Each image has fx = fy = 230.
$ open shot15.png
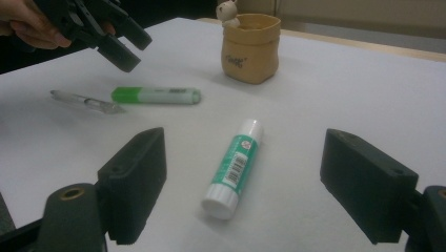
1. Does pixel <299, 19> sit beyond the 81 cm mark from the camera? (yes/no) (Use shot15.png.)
yes
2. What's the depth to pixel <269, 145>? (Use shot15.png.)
about 23.4 cm
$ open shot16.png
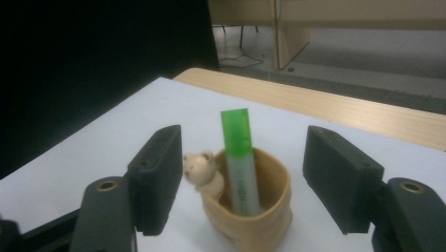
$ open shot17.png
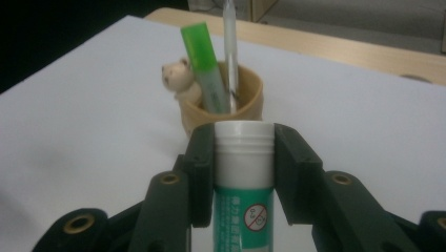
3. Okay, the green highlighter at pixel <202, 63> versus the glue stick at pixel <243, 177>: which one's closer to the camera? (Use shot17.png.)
the glue stick
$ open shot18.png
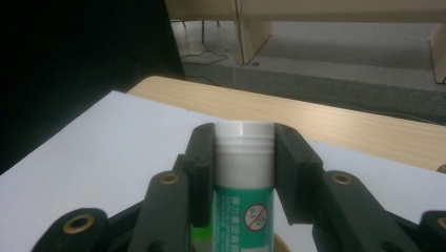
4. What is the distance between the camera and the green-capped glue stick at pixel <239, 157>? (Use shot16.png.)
about 19.9 cm
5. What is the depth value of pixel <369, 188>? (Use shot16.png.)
about 6.7 cm
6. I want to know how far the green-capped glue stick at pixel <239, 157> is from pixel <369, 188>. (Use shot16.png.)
about 13.5 cm
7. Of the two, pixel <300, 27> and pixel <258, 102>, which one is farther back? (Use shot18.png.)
pixel <300, 27>
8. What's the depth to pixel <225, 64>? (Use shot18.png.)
about 185.0 cm
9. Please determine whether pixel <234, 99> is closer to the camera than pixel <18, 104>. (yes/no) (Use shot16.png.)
yes
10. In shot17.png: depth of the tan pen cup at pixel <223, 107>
about 20.7 cm
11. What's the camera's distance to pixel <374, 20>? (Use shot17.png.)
about 161.8 cm
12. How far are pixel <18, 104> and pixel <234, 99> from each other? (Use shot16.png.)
about 68.8 cm
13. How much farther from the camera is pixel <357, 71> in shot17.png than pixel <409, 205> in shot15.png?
24.2 cm
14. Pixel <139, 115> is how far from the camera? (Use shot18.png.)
about 38.9 cm
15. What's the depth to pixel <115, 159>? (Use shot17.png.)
about 26.2 cm
